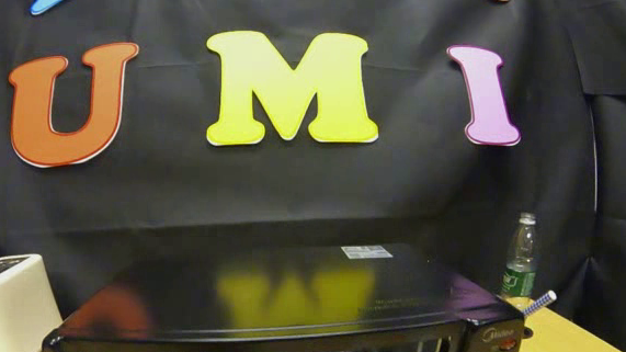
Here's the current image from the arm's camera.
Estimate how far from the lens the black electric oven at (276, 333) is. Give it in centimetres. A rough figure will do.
17
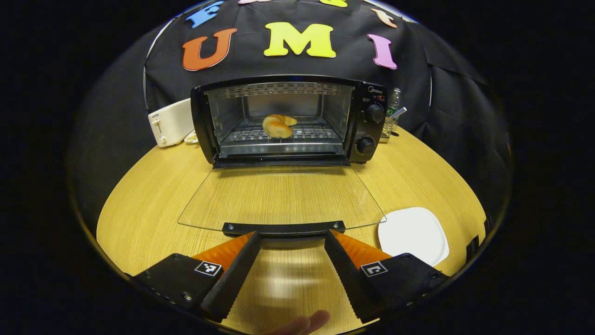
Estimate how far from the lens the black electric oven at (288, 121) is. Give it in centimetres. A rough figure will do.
31
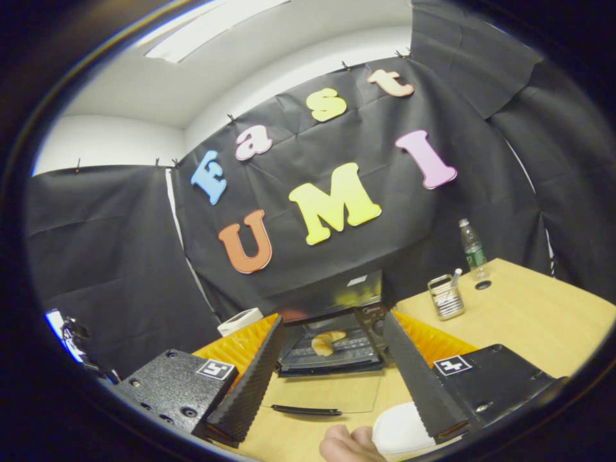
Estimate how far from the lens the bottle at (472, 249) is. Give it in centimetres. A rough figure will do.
47
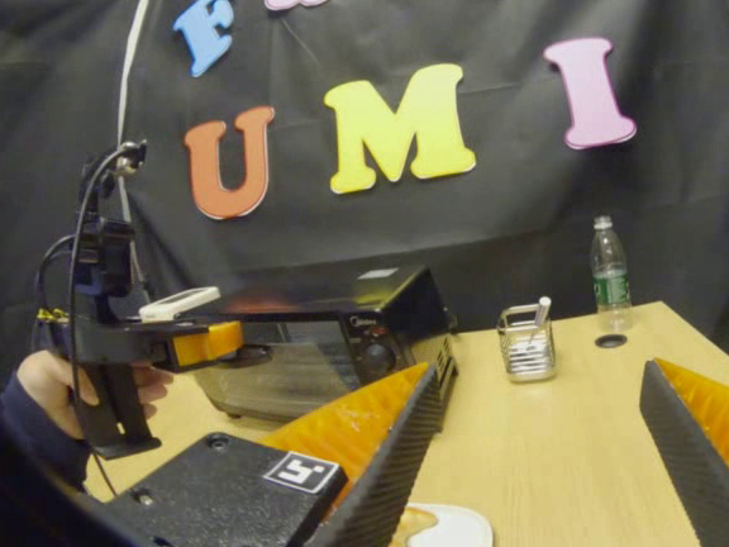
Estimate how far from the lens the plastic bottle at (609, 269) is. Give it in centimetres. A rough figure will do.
57
